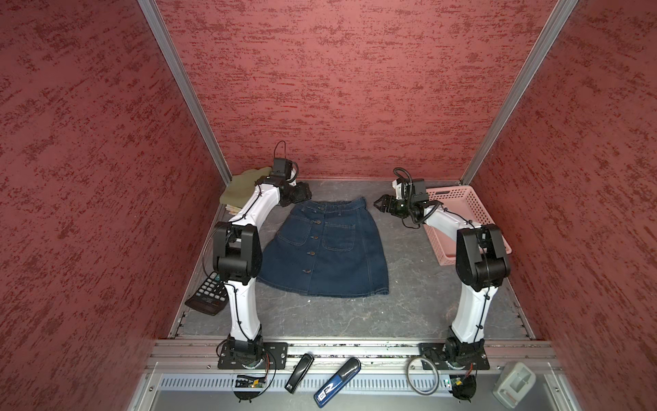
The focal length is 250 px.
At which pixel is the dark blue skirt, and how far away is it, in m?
(331, 248), 0.986 m
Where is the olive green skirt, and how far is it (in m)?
(239, 187), 1.151 m
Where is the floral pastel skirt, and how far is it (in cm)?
(229, 207), 109.4 cm
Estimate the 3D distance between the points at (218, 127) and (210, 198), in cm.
31.0
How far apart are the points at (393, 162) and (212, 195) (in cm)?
85.3
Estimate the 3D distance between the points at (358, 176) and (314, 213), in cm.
32.5
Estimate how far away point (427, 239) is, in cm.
102.6
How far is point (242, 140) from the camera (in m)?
1.10
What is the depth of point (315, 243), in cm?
100.3
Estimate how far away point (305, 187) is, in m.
0.91
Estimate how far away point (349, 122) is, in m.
1.02
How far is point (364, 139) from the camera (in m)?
1.08
